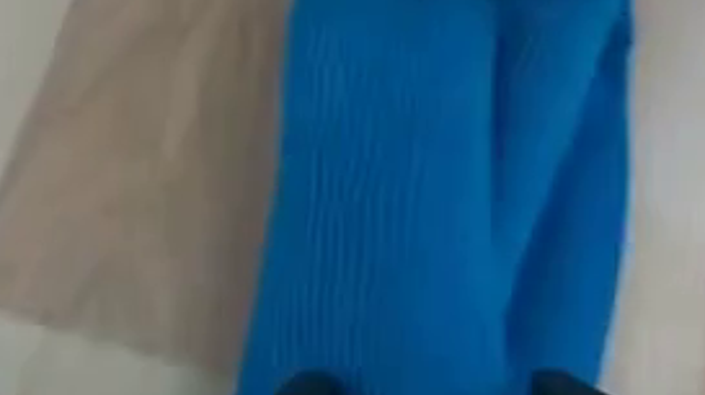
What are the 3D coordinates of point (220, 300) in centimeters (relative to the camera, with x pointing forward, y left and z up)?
(13.8, 2.2, -1.7)

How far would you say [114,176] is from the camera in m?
0.139

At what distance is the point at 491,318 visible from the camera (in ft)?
0.382

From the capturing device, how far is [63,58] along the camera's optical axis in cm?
14.3

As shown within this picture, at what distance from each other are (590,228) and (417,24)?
1.86 inches

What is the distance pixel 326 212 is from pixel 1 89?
5.9 centimetres

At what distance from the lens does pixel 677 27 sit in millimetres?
190

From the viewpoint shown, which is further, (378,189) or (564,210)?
(564,210)

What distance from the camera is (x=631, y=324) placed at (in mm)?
161

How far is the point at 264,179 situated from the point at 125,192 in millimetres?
24

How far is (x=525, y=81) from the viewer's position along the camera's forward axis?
14.1 cm

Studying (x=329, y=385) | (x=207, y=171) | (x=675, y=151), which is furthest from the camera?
(x=675, y=151)

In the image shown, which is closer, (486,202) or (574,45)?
(486,202)

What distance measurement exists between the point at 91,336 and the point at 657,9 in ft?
0.456

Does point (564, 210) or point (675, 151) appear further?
point (675, 151)

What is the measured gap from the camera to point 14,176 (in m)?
0.134

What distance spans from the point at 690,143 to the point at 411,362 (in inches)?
3.96

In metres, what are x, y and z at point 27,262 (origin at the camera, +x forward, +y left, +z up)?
(0.130, 0.050, -0.010)

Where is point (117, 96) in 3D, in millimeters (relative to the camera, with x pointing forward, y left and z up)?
(144, 40, 17)

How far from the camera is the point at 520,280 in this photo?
0.135 meters

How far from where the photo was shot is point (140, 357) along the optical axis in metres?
0.131

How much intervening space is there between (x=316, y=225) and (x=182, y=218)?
3.0 cm

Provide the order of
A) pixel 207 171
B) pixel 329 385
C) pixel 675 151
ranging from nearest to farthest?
pixel 329 385 → pixel 207 171 → pixel 675 151
